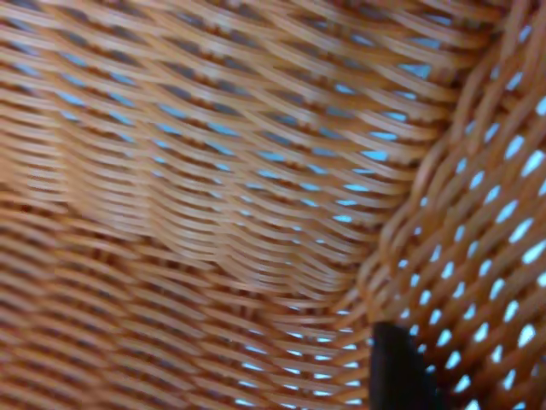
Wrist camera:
Prompt: Checking: how far is the spot at pixel [397, 396] from my camera right now in inches?
Response: About 4 inches

Prompt: distance from camera to the spot at pixel [410, 362] in inches?
Response: About 4 inches

Prompt: So how far away from us is the spot at pixel [490, 19] in this picture in inches?
Response: About 5 inches

Prompt: the depth at the spot at pixel [422, 383] in inches?
Response: About 4 inches

